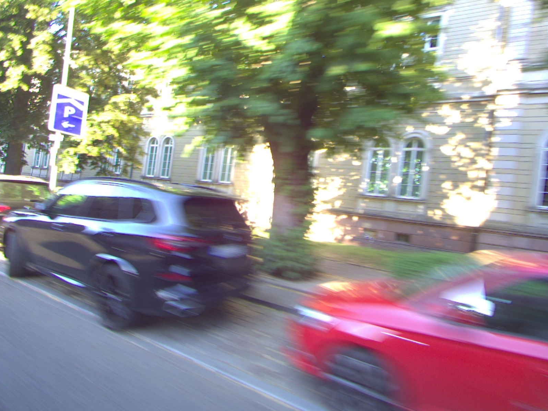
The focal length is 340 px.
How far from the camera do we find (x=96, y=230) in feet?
13.8

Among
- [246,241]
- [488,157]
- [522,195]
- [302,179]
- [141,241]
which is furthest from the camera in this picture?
[488,157]

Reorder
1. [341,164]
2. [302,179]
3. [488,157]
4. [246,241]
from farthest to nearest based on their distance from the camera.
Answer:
1. [341,164]
2. [488,157]
3. [302,179]
4. [246,241]

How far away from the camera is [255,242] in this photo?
4.73 metres

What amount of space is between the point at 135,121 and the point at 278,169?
9.34m

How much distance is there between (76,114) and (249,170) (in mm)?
12618

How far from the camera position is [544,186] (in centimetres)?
1723

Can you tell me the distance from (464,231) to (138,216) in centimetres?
1655

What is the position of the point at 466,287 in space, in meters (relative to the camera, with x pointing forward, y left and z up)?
(2.48, -1.42, -0.58)

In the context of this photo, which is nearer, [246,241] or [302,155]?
[246,241]

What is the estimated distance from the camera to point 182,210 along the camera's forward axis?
3934 mm

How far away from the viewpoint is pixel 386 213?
18.4m

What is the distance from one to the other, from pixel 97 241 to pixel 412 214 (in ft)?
54.5

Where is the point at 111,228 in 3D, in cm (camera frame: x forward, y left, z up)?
(402, 194, -26)

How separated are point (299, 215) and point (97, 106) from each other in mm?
10842

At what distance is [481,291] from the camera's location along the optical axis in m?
2.42

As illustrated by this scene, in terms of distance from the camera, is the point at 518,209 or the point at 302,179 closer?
the point at 302,179

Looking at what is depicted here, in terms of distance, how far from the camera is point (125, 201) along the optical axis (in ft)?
13.7

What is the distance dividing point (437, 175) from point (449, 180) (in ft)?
2.01

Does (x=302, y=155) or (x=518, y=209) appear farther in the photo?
(x=518, y=209)

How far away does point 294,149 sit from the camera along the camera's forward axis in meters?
6.73

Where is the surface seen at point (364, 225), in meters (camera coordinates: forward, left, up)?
(18.90, -5.05, -1.06)

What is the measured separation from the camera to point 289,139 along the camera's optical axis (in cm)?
639
